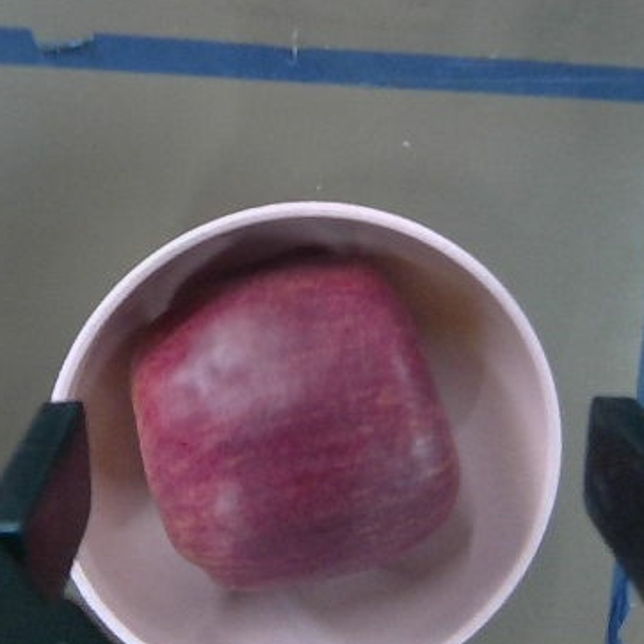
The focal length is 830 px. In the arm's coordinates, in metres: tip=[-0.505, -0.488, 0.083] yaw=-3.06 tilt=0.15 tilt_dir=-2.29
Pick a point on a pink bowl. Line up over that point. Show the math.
Pink bowl: pixel (415, 607)
Spot straight below the gripper: (320, 398)
Gap right in the image ~ 0.027 m
Gap up in the image ~ -0.063 m
Image right, in the arm's axes = (cos(yaw), sin(yaw)) = (cos(-3.06), sin(-3.06)) = (-0.997, -0.082)
Image up, in the arm's axes = (-sin(yaw), cos(yaw)) = (0.082, -0.997)
Move = gap right * image right + gap up * image up = 0.027 * (-0.997, -0.082) + (-0.063) * (0.082, -0.997) = (-0.032, 0.061) m
Goal = tip + move = (-0.505, -0.488) + (-0.032, 0.061) = (-0.537, -0.427) m
Distance to move = sqrt((-0.032)**2 + 0.061**2) = 0.069 m
Lined up already (within 0.02 m)? 0.069 >= 0.02, so no
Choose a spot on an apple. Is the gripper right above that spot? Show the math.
Apple: pixel (301, 456)
Spot straight below the gripper: (320, 398)
Gap right in the image ~ -0.005 m
Gap up in the image ~ -0.012 m
Image right, in the arm's axes = (cos(yaw), sin(yaw)) = (cos(-3.06), sin(-3.06)) = (-0.997, -0.082)
Image up, in the arm's axes = (-sin(yaw), cos(yaw)) = (0.082, -0.997)
Move = gap right * image right + gap up * image up = -0.005 * (-0.997, -0.082) + (-0.012) * (0.082, -0.997) = (0.004, 0.012) m
Goal = tip + move = (-0.505, -0.488) + (0.004, 0.012) = (-0.501, -0.476) m
Distance to move = sqrt(0.004**2 + 0.012**2) = 0.013 m
Lined up (within 0.02 m)? 0.013 < 0.02, so yes
